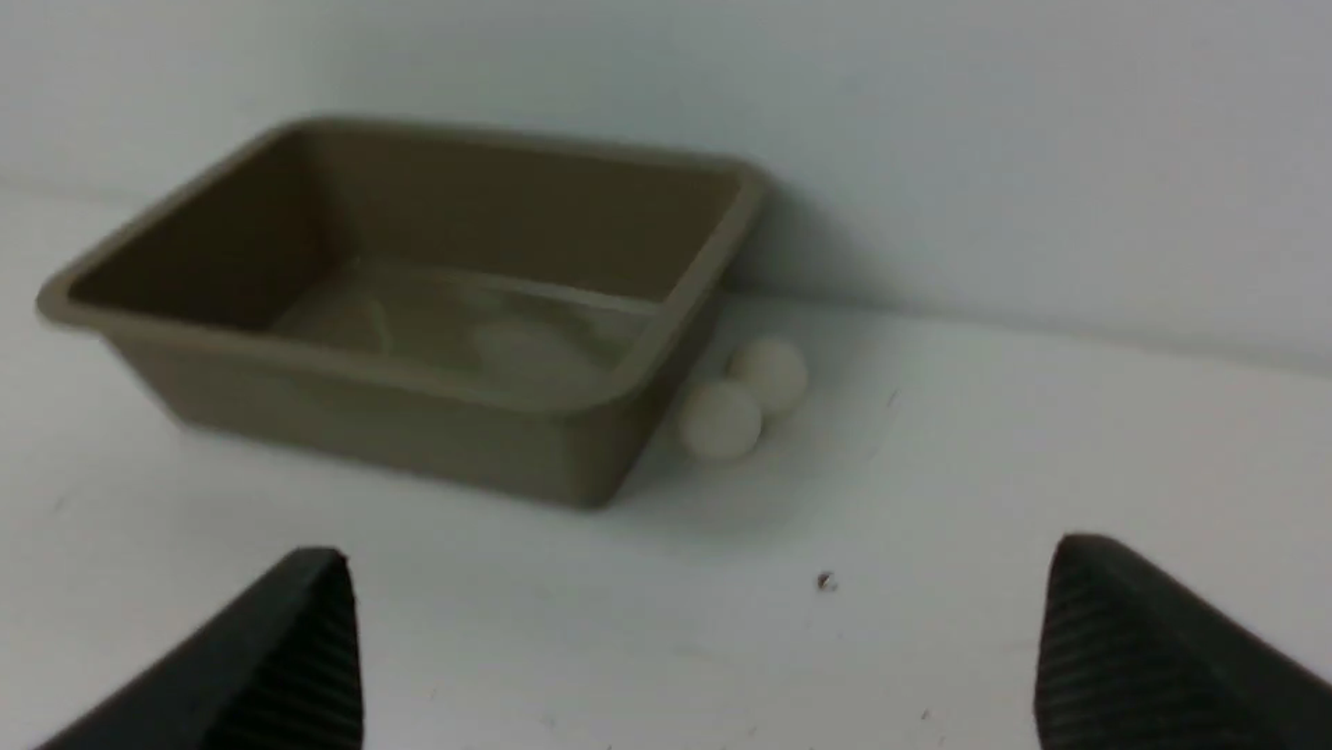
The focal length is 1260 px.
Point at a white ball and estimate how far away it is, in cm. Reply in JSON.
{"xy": [767, 365], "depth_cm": 61.0}
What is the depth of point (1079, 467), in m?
0.568
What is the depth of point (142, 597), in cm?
55.8
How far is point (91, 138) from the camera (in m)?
0.862
